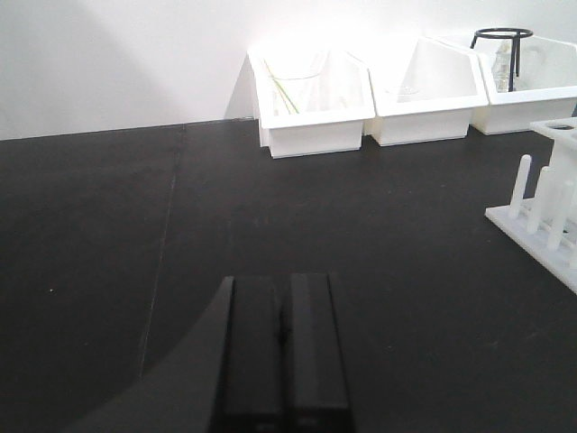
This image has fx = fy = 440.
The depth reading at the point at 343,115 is 58.9 centimeters.
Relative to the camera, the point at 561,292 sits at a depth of 35.2 centimeters.
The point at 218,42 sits 74.3 centimeters from the camera.
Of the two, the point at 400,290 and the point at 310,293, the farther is the point at 400,290.
